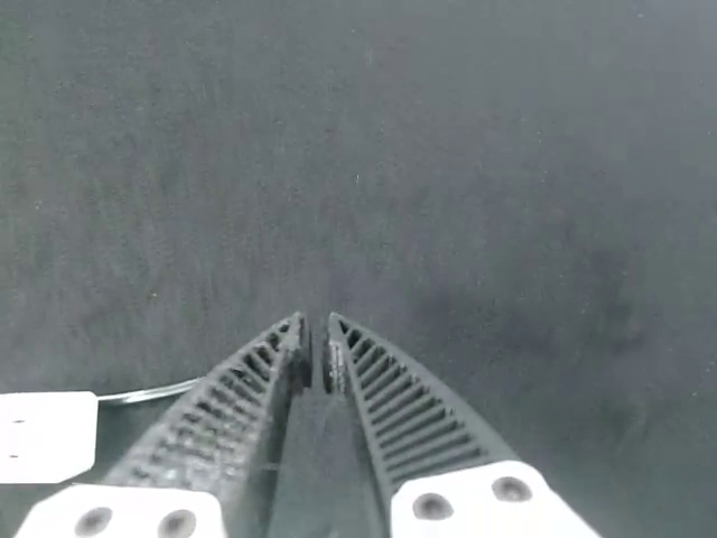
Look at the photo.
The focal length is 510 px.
**Question:** what's the gap in depth from point <239, 371> to point <655, 441>
Report lengths in cm.
**Answer:** 9.6cm more distance.

